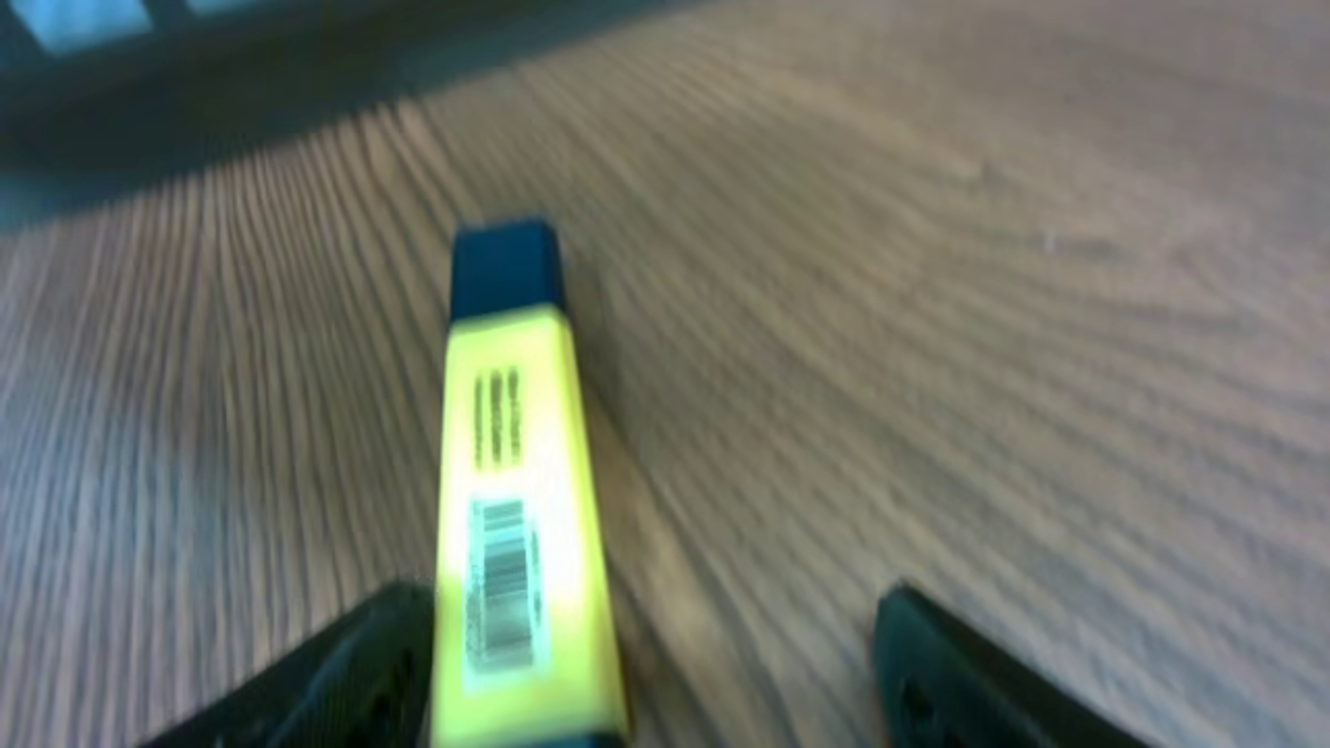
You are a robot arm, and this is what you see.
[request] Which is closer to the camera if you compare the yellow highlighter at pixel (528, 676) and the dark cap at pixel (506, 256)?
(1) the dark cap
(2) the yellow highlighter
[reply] (2)
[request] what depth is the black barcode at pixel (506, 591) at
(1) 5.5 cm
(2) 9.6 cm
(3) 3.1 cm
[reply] (2)
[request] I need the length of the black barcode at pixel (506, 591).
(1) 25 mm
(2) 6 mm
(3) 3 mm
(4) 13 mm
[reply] (1)
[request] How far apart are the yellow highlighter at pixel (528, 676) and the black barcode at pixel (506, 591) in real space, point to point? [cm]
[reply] 1.3 cm
